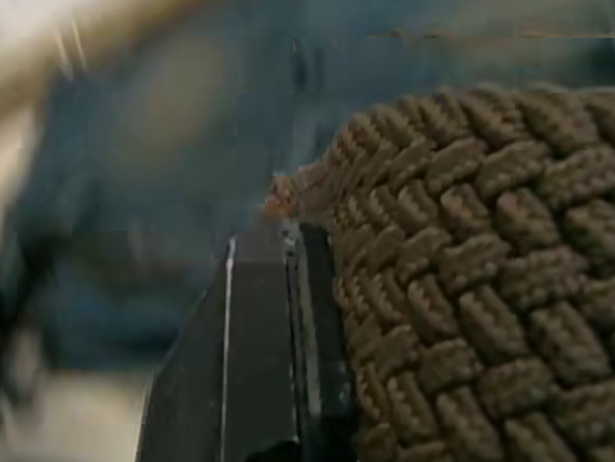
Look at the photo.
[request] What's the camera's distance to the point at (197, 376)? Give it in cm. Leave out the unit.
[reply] 6
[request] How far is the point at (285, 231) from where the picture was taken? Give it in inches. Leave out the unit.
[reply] 3
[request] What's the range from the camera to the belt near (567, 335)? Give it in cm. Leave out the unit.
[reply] 6
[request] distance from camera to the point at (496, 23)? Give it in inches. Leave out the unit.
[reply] 16
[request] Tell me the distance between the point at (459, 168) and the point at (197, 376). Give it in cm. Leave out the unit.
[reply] 3
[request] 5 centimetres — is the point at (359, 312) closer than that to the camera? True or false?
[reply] False.
